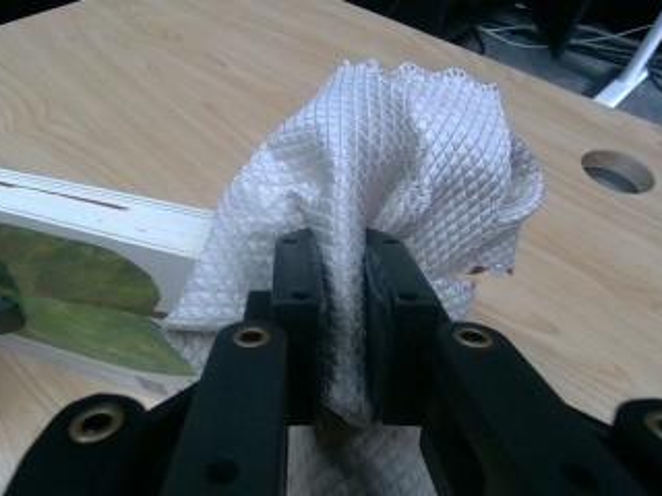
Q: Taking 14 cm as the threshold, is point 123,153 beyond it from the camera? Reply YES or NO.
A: YES
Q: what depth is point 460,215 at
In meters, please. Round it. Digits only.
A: 0.13
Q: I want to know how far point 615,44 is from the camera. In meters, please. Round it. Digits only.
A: 1.72
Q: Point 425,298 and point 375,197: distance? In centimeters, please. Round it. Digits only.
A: 4
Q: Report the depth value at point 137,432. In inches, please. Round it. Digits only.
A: 2
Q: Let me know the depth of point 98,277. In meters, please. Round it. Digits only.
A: 0.13
